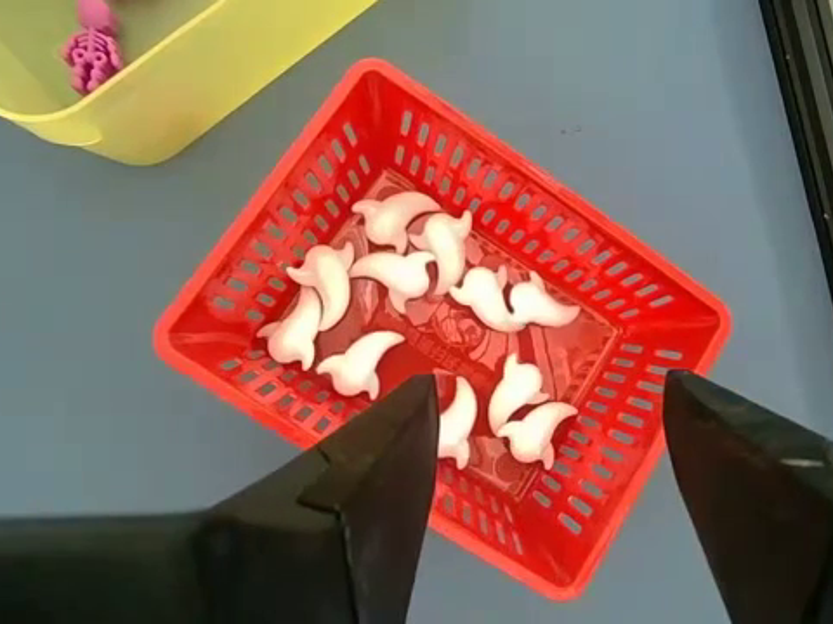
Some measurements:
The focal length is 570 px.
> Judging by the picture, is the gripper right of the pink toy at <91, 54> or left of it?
right
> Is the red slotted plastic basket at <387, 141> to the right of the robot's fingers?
no
